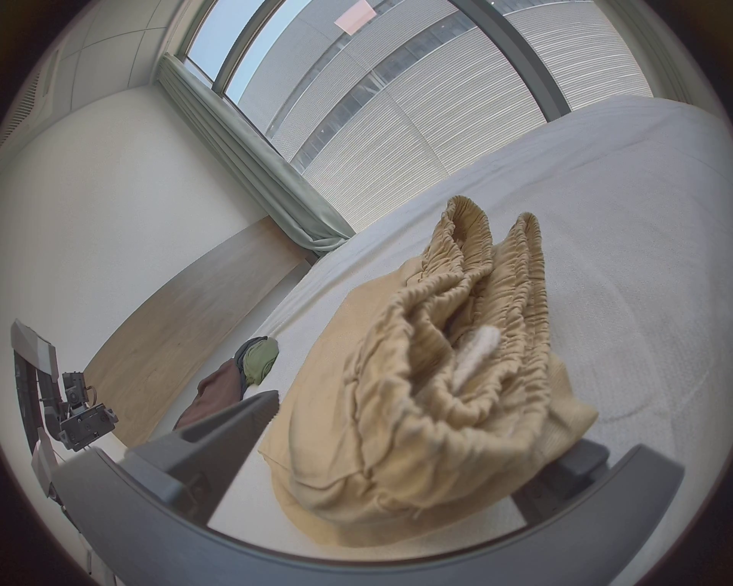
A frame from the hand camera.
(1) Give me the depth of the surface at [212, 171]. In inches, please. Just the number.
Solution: 39.7
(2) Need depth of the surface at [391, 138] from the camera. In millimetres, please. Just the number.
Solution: 872
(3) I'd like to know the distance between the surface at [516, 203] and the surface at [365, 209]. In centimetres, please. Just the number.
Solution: 105.2
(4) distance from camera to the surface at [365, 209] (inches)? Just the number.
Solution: 46.0
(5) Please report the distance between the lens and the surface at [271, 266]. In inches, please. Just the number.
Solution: 43.6
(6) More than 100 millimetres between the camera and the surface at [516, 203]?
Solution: Yes.
